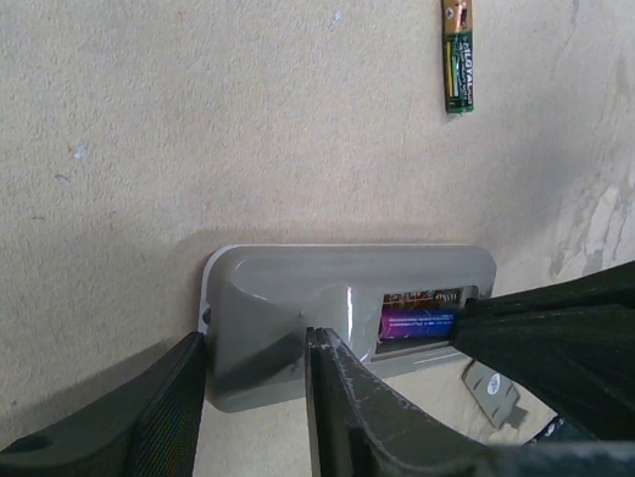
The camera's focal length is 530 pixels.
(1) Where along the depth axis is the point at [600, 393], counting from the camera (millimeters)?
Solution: 175 mm
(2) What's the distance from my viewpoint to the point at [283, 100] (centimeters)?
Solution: 16.2 cm
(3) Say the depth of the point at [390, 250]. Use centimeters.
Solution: 18.1 cm
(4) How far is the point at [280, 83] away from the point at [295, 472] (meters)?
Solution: 0.140 m
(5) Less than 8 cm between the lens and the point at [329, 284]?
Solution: nope
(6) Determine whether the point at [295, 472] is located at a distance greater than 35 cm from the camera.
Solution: nope
